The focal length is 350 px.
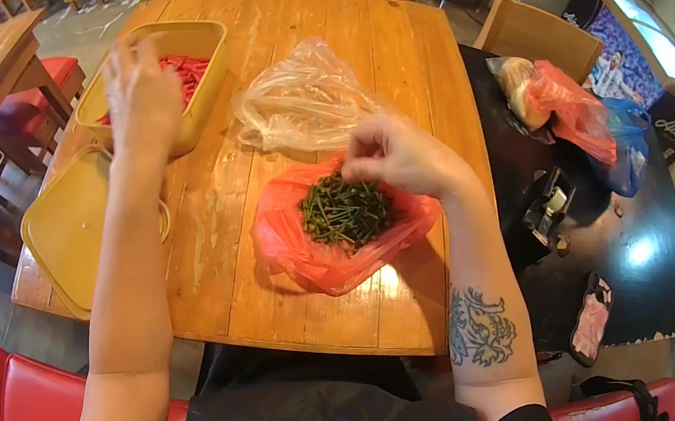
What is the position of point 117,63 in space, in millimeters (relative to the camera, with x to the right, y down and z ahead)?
(-184, -133, 237)

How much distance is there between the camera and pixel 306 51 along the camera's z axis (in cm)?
40.1

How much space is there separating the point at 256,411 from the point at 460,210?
0.234 m

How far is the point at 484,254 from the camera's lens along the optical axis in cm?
27.5

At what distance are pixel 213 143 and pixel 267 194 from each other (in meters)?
0.110

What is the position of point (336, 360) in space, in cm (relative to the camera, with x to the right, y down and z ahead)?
(0.2, 20.1, 43.9)

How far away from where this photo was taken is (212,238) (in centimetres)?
34.7

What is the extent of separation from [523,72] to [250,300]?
586 mm

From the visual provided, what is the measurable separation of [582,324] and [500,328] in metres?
0.295

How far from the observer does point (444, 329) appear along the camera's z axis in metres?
0.337

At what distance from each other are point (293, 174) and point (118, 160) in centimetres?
18.0

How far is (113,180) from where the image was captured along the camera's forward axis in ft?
0.799

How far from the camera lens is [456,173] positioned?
27.2 cm

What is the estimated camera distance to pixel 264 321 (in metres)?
0.320

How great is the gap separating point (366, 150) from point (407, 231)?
0.097 meters

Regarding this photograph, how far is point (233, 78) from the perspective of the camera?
43.9 centimetres

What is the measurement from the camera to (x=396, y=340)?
32.9 centimetres

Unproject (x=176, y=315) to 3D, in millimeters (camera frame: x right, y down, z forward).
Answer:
(-159, 103, 308)
